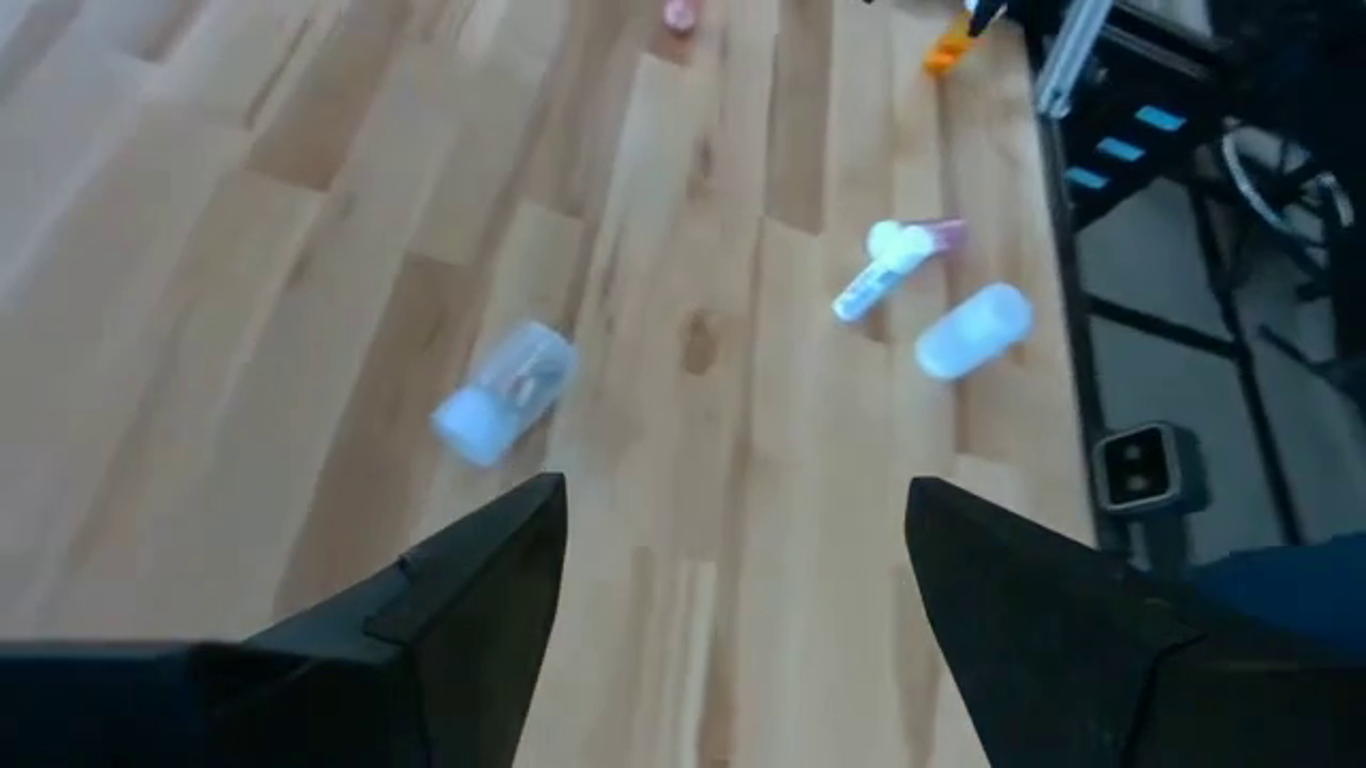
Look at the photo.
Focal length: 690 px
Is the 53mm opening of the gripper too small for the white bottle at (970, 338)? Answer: no
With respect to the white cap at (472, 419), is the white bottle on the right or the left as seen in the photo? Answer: right
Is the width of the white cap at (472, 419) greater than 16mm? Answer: yes
